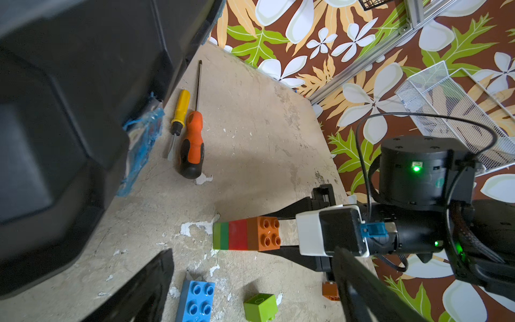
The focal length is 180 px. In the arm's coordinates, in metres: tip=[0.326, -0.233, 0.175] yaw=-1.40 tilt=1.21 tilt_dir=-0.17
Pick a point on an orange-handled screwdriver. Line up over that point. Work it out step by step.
Orange-handled screwdriver: at (192, 146)
Where the gripper would land: (157, 277)
Offset right in the image: about -0.008 m (as if seen from straight overhead; perspective puts the point's pixel right of the landing spot)
Offset up in the image: about 0.142 m
Image right, in the arm's axes = (cos(yaw), sin(yaw)) = (cos(-1.40), sin(-1.40)) = (0.170, -0.985)
Image up, in the arm's axes = (-sin(yaw), cos(yaw)) = (0.985, 0.170)
Move = offset right * image right + offset up * image up = -0.008 * (0.170, -0.985) + 0.142 * (0.985, 0.170) = (0.139, 0.032) m
Target = tip + move = (0.326, -0.233) + (0.139, 0.032) = (0.465, -0.201) m
Length of the move = sqrt(0.139^2 + 0.032^2) = 0.143 m
Lined up to begin with (within 0.02 m)? 0.143 >= 0.02, so no
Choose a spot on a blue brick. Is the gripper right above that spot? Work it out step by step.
Blue brick: at (197, 293)
Where the gripper would land: (157, 277)
Offset right in the image: about 0.038 m
Offset up in the image: about -0.014 m
Image right, in the arm's axes = (cos(yaw), sin(yaw)) = (cos(-1.40), sin(-1.40)) = (0.170, -0.985)
Image up, in the arm's axes = (-sin(yaw), cos(yaw)) = (0.985, 0.170)
Move = offset right * image right + offset up * image up = 0.038 * (0.170, -0.985) + (-0.014) * (0.985, 0.170) = (-0.007, -0.040) m
Target = tip + move = (0.326, -0.233) + (-0.007, -0.040) = (0.319, -0.273) m
Length of the move = sqrt((-0.007)^2 + (-0.040)^2) = 0.041 m
Lined up (within 0.02 m)? 0.041 >= 0.02, so no
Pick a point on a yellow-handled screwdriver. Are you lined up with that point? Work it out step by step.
Yellow-handled screwdriver: at (181, 110)
Where the gripper would land: (157, 277)
Offset right in the image: about -0.032 m (as if seen from straight overhead; perspective puts the point's pixel right of the landing spot)
Offset up in the image: about 0.207 m
Image right, in the arm's axes = (cos(yaw), sin(yaw)) = (cos(-1.40), sin(-1.40)) = (0.170, -0.985)
Image up, in the arm's axes = (-sin(yaw), cos(yaw)) = (0.985, 0.170)
Move = offset right * image right + offset up * image up = -0.032 * (0.170, -0.985) + 0.207 * (0.985, 0.170) = (0.198, 0.067) m
Target = tip + move = (0.326, -0.233) + (0.198, 0.067) = (0.524, -0.166) m
Length of the move = sqrt(0.198^2 + 0.067^2) = 0.209 m
Lined up (within 0.02 m)? 0.209 >= 0.02, so no
